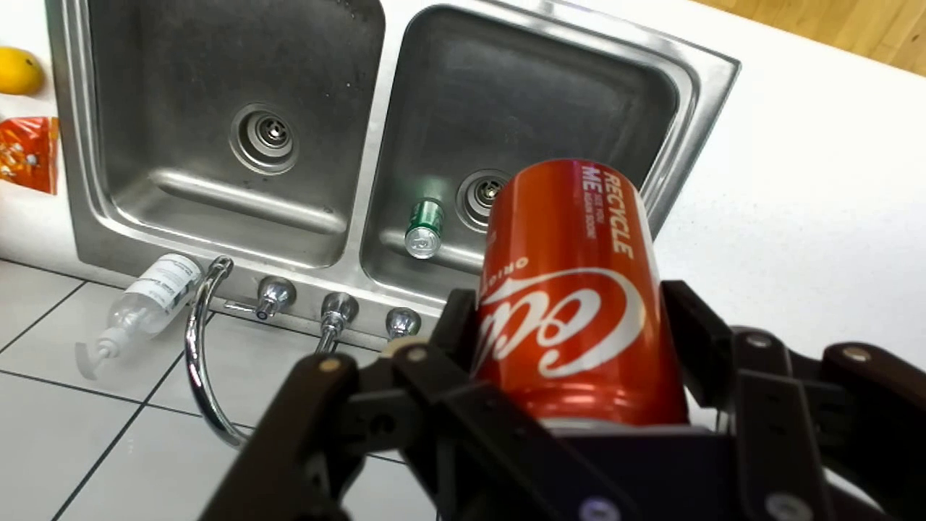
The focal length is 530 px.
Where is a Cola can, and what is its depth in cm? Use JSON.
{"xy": [574, 348], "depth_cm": 12.6}
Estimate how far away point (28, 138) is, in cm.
70.3
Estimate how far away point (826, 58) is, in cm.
62.7
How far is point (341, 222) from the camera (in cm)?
88.7
